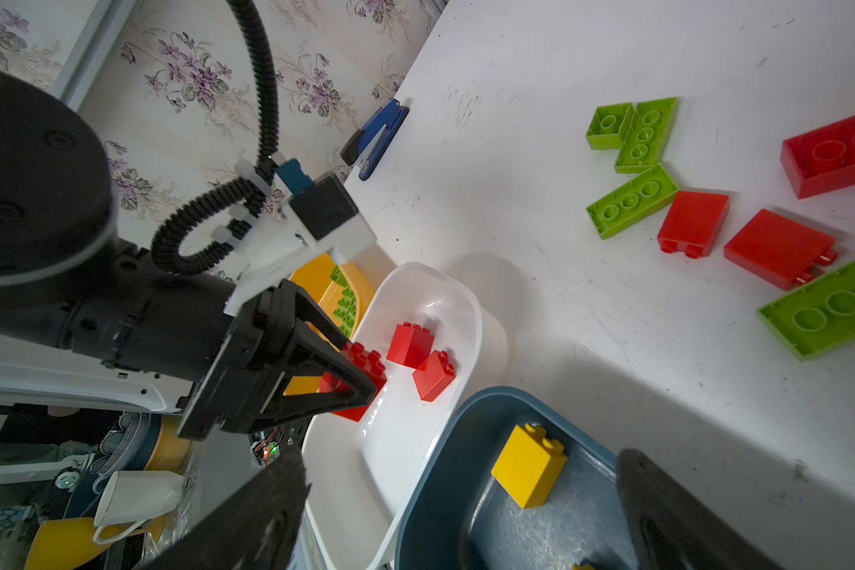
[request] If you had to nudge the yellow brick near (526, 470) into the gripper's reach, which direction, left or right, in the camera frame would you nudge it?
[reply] left
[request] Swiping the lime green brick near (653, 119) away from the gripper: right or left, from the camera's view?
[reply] right
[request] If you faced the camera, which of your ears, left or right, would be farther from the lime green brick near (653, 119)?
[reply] right
